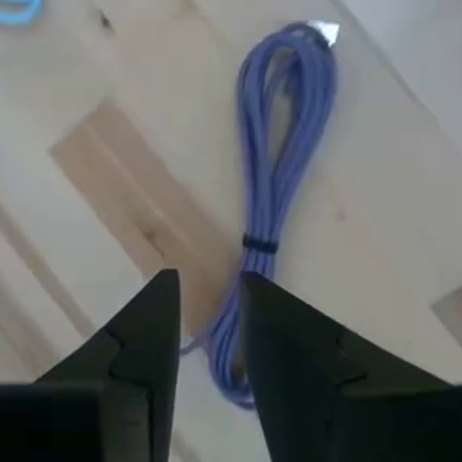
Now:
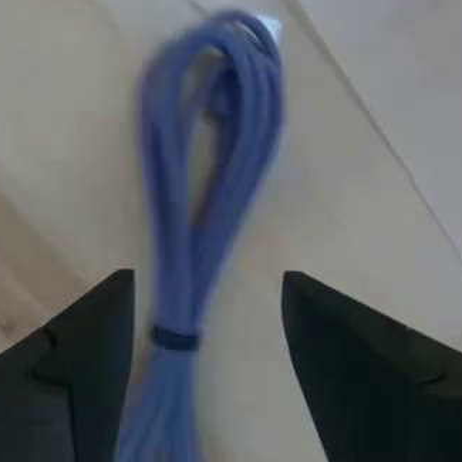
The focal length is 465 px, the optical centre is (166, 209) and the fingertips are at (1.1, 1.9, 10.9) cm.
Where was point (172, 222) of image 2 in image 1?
[258, 170]
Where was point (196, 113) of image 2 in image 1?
[275, 94]
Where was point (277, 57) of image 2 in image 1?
[331, 52]
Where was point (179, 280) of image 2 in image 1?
[262, 207]
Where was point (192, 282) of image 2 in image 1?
[271, 209]
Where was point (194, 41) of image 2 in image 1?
[272, 46]
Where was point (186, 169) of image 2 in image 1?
[268, 133]
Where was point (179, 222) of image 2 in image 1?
[263, 171]
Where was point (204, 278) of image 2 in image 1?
[278, 207]
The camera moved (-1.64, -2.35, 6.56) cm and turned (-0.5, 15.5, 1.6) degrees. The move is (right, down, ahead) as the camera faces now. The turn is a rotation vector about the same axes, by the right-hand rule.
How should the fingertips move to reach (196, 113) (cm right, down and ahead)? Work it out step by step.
In image 1: (275, 94)
Lens distortion: small
Without the rotation = (275, 94) rotated by (0.5, -15.5, -1.6) degrees = (144, 91)
Shift in x = 144 - 196 = -52 px
Pixels from centre = 144 - 166 = -22 px
Depth = (focal length × move right - pixels from centre × move ahead) / shift = (465 × (-1.64) - (-22) × 6.56) / (-52) = (-762.6 - (-144.32)) / (-52) = -618.28 / (-52) = 11.9 cm
Right of the camera = (x - centre x) × depth / focal length = (196 - 166) × 11.9 / 465 = 0.8 cm
Down from the camera = (y - centre y) × depth / focal length = (113 - 209) × 11.9 / 465 = -2.5 cm
From the fingertips = (right, down, depth) - fingertips = (0.8, -2.5, 11.9) - (1.1, 1.9, 10.9) = (-0.3, -4.4, 1.0) cm
Between the fingers? no
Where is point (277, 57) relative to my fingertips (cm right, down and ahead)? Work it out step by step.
In image 1: (331, 52)
Lens distortion: small
Without the rotation = (331, 52) rotated by (0.5, -15.5, -1.6) degrees = (195, 53)
Shift in x = 195 - 277 = -82 px
Pixels from centre = 195 - 166 = 29 px
Depth = (focal length × move right - pixels from centre × move ahead) / shift = (465 × (-1.64) - 29 × 6.56) / (-82) = (-762.6 - 190.24) / (-82) = -952.84 / (-82) = 11.6 cm
Right of the camera = (x - centre x) × depth / focal length = (277 - 166) × 11.6 / 465 = 2.8 cm
Down from the camera = (y - centre y) × depth / focal length = (57 - 209) × 11.6 / 465 = -3.8 cm
From the fingertips = (right, down, depth) - fingertips = (2.8, -3.8, 11.6) - (1.1, 1.9, 10.9) = (1.7, -5.7, 0.7) cm
Between the fingers? no
